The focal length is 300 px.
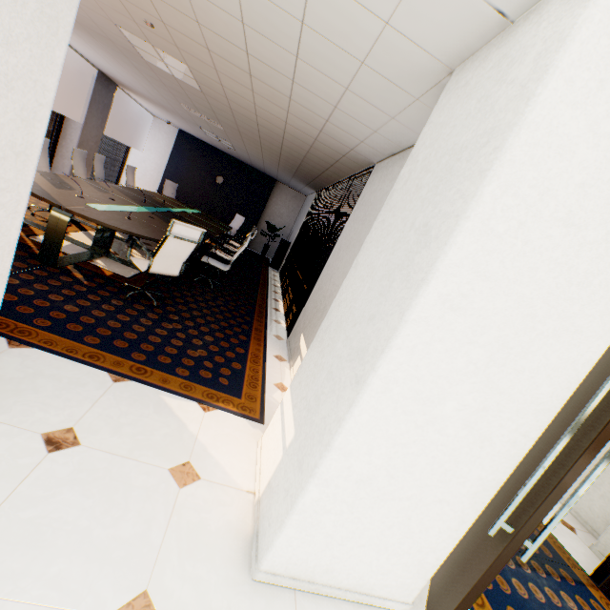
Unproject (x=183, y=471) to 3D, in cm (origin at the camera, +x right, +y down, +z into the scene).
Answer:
(-79, 109, 199)

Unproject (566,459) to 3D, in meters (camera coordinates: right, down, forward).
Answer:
(1.20, 0.71, 1.40)

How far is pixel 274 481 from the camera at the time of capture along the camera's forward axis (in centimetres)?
188

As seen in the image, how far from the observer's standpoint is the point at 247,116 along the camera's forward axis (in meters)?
5.29

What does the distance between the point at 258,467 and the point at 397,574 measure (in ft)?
3.49

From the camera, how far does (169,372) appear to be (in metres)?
2.85

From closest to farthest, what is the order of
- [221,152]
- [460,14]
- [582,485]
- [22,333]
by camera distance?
1. [582,485]
2. [460,14]
3. [22,333]
4. [221,152]

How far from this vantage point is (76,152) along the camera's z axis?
5895 millimetres

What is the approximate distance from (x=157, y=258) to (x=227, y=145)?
298 inches

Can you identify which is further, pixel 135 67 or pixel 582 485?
pixel 135 67

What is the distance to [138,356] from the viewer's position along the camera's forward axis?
285cm

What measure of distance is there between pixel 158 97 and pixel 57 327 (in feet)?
24.0

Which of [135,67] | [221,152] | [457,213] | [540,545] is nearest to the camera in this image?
[457,213]

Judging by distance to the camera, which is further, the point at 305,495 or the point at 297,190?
the point at 297,190

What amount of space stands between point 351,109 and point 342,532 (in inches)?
139

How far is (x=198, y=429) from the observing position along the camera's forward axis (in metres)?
2.38

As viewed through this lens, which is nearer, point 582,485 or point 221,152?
point 582,485

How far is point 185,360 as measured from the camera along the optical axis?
10.3 feet

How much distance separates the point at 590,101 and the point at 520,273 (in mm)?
641

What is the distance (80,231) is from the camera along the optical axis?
5.29 m

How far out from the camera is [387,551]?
5.46ft

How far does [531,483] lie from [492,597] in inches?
58.4

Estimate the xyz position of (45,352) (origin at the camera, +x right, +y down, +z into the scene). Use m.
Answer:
(-2.03, 0.37, 2.38)
